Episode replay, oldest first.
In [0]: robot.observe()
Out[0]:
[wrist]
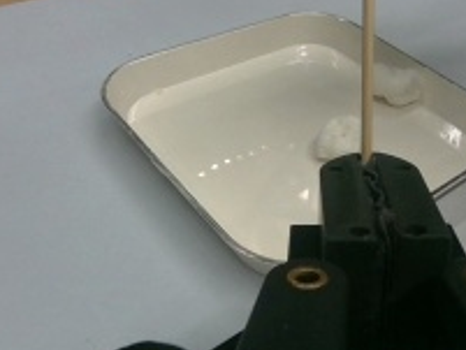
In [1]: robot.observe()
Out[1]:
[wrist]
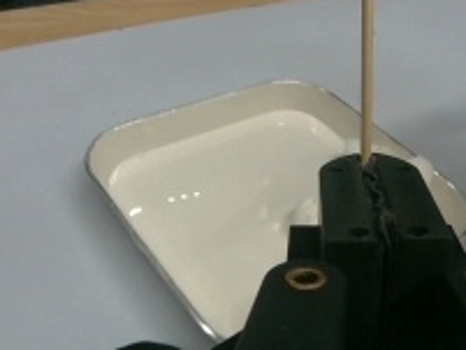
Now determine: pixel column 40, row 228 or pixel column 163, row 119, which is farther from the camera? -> pixel column 163, row 119
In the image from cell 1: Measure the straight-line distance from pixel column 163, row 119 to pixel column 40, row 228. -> 8.2 cm
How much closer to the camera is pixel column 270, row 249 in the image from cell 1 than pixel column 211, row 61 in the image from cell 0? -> 4.7 cm
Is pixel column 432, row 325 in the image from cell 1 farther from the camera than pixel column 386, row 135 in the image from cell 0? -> no
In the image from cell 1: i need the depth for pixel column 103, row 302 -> 21.3 cm
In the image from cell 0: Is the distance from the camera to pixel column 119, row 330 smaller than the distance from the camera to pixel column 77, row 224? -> yes
